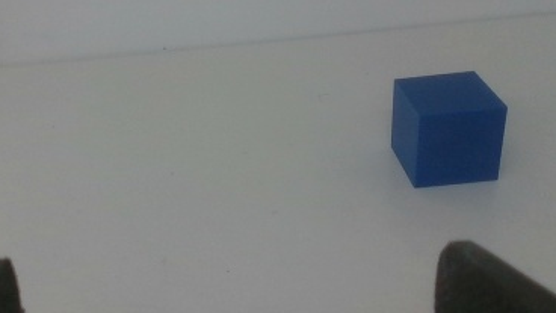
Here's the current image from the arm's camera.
Prompt: Which one is closer to the lens, point (392, 77) or point (478, 256), in this image?
Response: point (478, 256)

Prompt: Point (53, 44) or point (488, 103): which one is nearer the camera?
Response: point (488, 103)

Prompt: Tell me the distance from the camera to point (268, 32).
Response: roughly 61.9 centimeters

